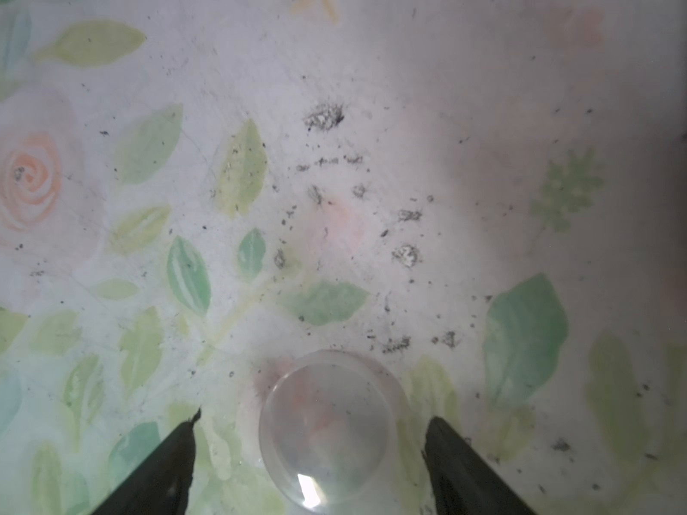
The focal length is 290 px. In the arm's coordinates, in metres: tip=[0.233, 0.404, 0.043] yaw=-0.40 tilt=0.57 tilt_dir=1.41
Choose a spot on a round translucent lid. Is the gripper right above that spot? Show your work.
Round translucent lid: pixel (329, 427)
Where the gripper would land: (320, 403)
Offset right in the image ≈ 0.004 m
Offset up in the image ≈ -0.009 m
Image right, in the arm's axes = (cos(yaw), sin(yaw)) = (cos(-0.40), sin(-0.40)) = (0.921, -0.389)
Image up, in the arm's axes = (-sin(yaw), cos(yaw)) = (0.389, 0.921)
Move = offset right × image right + offset up × image up = 0.004 × (0.921, -0.389) + (-0.009) × (0.389, 0.921) = (0.000, -0.010) m
Target = tip + move = (0.233, 0.404) + (0.000, -0.010) = (0.233, 0.394) m
Distance to move = √(0.000² + (-0.010)²) = 0.010 m
Lined up (within 0.02 m)? 0.010 < 0.02, so yes
